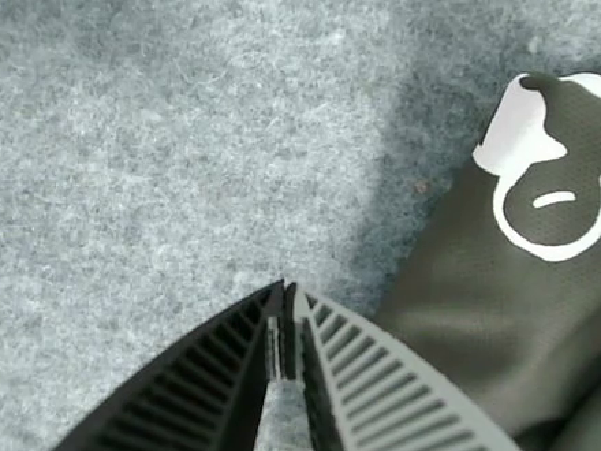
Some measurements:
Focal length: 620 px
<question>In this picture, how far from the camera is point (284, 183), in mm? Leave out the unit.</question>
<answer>185</answer>
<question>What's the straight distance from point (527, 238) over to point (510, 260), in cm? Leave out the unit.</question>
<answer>0.7</answer>
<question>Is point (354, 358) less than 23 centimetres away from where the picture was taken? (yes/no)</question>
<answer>yes</answer>
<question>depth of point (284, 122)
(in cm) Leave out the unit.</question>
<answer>18.0</answer>
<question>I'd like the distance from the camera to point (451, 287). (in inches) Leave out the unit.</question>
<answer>6.2</answer>
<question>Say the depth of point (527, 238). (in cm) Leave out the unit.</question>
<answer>15.1</answer>
